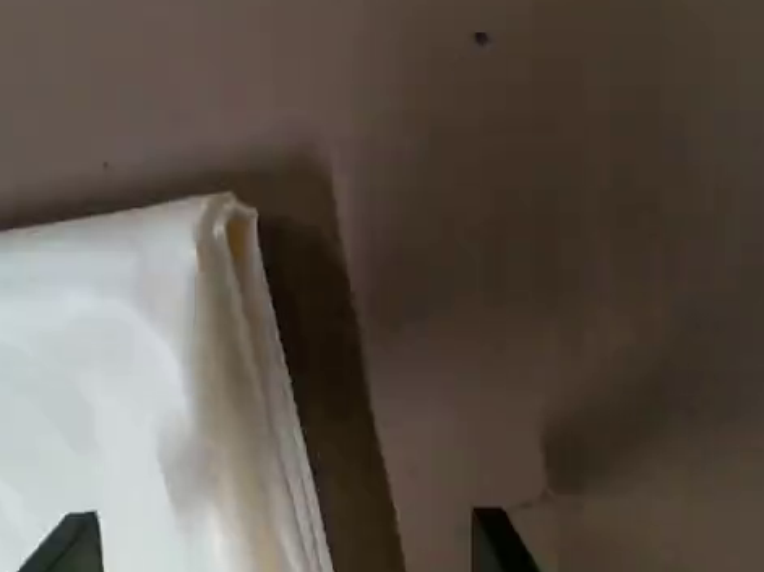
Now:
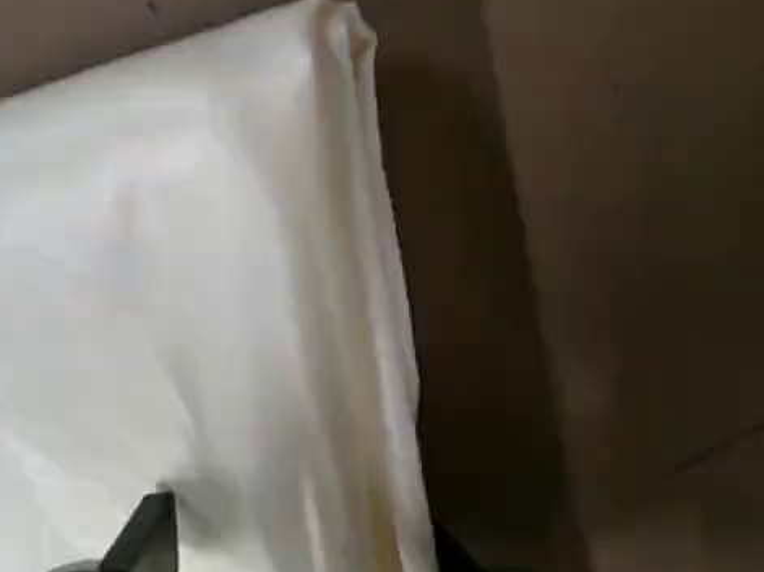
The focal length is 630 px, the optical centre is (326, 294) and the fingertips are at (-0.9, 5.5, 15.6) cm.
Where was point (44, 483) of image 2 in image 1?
[5, 498]
